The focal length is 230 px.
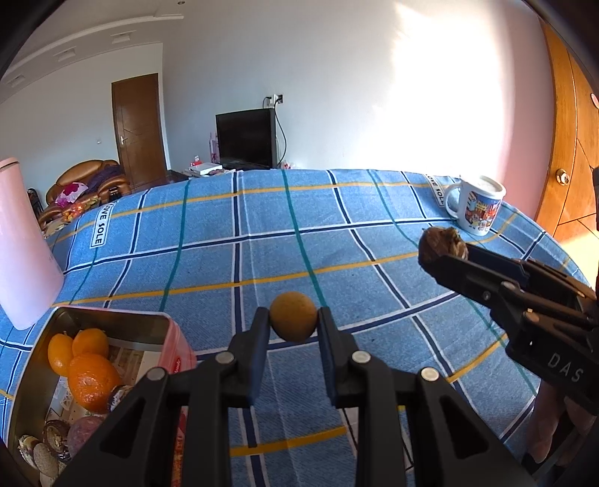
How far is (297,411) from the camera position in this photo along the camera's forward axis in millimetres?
125

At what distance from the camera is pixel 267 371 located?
0.491 ft

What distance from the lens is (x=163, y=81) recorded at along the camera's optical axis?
104.55 inches

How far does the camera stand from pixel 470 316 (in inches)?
6.88

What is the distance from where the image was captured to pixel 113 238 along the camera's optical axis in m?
0.268

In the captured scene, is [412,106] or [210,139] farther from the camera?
[210,139]

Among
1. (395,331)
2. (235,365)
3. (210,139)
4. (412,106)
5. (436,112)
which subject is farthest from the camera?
(210,139)

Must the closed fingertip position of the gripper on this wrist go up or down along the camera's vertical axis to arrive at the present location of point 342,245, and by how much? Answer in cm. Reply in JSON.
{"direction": "up", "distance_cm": 4.8}

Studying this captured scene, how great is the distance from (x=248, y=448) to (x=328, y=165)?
1465 mm

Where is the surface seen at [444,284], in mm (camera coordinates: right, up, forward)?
(87, -16, 110)

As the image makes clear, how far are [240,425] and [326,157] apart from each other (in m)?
1.458

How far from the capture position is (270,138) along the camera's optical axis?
4.547 ft

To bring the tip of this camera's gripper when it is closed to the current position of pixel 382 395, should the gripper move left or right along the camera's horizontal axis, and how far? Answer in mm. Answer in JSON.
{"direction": "right", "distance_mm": 28}

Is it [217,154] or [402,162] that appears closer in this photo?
[402,162]

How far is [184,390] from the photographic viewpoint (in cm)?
6.3

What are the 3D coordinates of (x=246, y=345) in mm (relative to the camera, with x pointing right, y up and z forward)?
(-19, -36, 87)

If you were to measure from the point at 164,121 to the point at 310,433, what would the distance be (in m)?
4.612

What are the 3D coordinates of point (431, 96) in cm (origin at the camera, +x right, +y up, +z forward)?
(65.1, 75.0, 72.8)

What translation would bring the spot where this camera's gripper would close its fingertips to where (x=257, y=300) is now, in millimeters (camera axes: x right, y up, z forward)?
(-33, -6, 77)

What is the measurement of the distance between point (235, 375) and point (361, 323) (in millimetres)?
140

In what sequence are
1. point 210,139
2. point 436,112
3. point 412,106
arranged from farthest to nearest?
point 210,139
point 412,106
point 436,112

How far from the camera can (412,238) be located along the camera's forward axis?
30.2 cm

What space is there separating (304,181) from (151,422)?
351 millimetres

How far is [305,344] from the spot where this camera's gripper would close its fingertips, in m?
0.053

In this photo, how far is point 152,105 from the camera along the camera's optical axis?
2.810 m

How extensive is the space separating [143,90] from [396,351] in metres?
4.628

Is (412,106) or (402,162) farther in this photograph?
(402,162)
